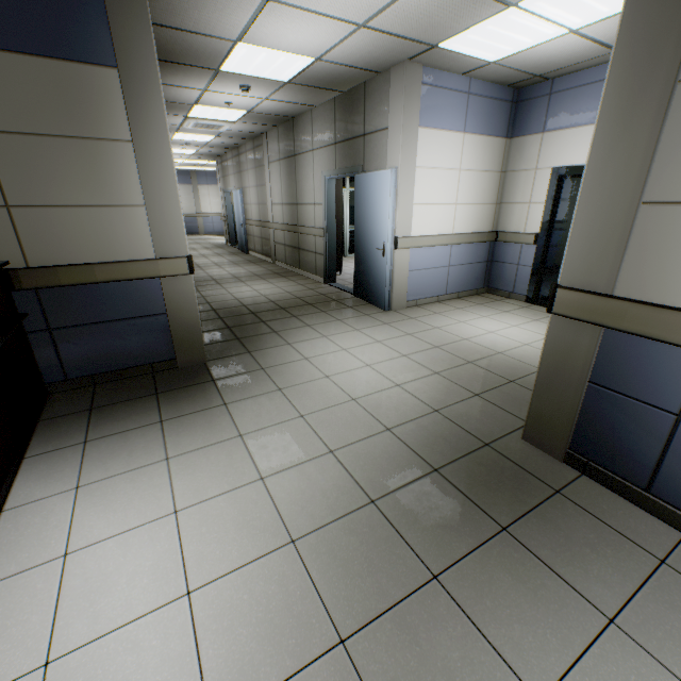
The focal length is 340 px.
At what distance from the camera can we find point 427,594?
1.51 meters

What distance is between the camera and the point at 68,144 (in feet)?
8.75

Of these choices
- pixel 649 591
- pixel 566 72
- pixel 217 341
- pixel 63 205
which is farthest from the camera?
pixel 566 72

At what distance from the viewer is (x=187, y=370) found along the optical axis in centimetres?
355

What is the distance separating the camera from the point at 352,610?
1.45 m

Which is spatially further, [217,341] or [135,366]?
[217,341]

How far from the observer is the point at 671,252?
1631 mm

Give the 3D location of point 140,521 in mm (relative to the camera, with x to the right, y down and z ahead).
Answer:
(-1092, 993, 1863)

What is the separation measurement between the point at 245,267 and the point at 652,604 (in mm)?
9341

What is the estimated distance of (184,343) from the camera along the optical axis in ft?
11.7

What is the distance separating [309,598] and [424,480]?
0.95 metres

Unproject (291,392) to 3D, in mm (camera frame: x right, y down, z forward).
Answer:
(-457, 476, 3143)

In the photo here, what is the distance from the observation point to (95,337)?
3.17 m

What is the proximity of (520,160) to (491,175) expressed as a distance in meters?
0.49

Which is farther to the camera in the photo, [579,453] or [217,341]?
[217,341]

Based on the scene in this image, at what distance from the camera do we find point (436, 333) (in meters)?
4.54

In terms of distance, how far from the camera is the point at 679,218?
1586 mm

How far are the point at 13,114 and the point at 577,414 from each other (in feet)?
14.5

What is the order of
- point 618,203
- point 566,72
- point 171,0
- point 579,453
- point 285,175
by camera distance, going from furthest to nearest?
point 285,175 → point 566,72 → point 171,0 → point 579,453 → point 618,203

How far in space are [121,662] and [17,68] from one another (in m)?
3.64

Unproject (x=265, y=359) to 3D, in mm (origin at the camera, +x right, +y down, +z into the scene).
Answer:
(-840, 209, 3814)

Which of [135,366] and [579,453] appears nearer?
[579,453]

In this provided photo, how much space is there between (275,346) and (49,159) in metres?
2.57
